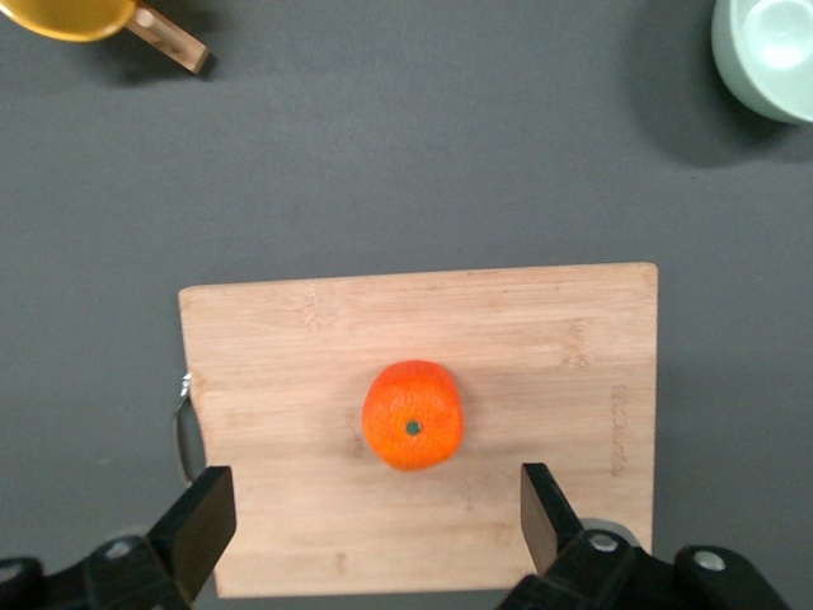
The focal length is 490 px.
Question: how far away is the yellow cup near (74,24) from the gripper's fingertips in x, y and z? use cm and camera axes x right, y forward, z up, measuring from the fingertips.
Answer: (-17.7, 10.9, 22.2)

